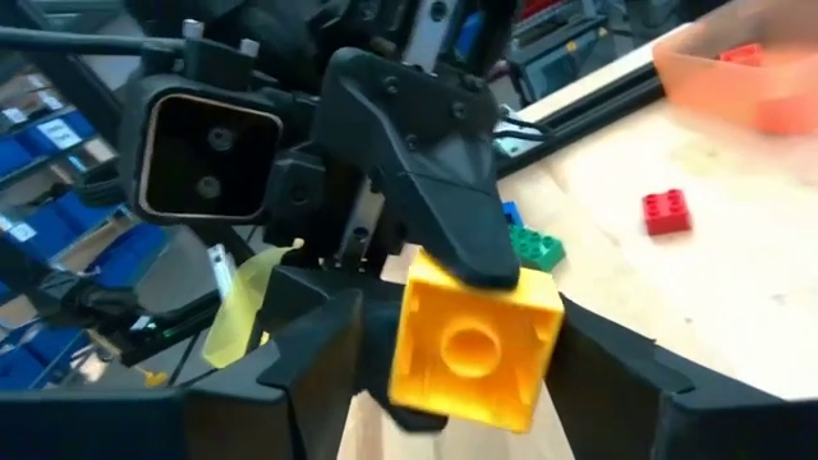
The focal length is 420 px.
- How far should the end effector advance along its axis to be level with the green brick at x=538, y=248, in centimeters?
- 24.6 centimeters
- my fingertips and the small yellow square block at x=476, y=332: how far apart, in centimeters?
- 2.3 centimeters
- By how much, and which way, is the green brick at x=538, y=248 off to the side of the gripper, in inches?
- right: 4.1 inches
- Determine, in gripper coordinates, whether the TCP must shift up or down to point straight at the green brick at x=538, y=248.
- down
